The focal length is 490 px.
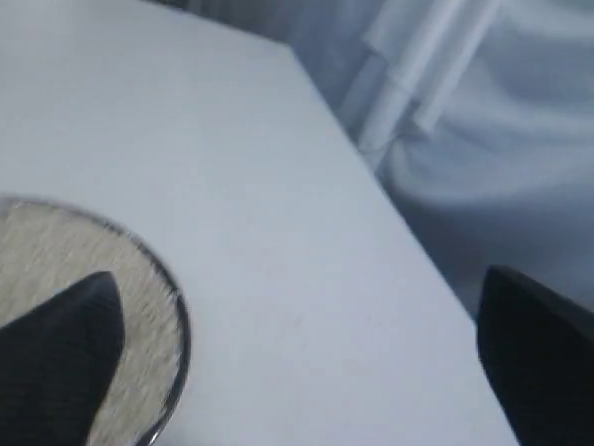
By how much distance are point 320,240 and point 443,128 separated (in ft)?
1.575

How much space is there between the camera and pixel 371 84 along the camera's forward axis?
3.490 feet

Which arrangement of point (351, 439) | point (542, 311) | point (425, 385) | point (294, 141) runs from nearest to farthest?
point (542, 311), point (351, 439), point (425, 385), point (294, 141)

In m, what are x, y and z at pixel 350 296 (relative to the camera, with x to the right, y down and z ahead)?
(0.055, 0.076, 0.514)

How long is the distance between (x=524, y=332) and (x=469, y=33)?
2.893 ft

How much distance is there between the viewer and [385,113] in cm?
98.3

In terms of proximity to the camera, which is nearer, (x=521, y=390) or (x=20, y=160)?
(x=521, y=390)

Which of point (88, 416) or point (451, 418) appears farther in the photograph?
point (451, 418)

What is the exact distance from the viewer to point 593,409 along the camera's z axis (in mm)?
81

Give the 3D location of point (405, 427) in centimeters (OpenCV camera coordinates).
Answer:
(8.9, 16.7, 41.7)

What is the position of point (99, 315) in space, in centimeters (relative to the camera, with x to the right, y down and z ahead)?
(-4.3, 2.0, 10.9)

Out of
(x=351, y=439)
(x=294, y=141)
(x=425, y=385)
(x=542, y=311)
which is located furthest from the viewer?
(x=294, y=141)

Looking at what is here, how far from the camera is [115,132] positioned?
56.6 centimetres

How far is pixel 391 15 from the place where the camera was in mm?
1003

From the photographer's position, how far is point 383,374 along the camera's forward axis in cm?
45.1

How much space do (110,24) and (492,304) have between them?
2.754 ft

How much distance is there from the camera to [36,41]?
652 mm

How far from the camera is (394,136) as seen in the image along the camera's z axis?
1016 millimetres

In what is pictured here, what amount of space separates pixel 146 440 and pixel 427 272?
1.330 feet

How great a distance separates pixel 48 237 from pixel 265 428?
0.209 m

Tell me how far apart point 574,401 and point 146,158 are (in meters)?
0.524

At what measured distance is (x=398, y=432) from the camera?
1.349ft

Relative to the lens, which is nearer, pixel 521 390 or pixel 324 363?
pixel 521 390
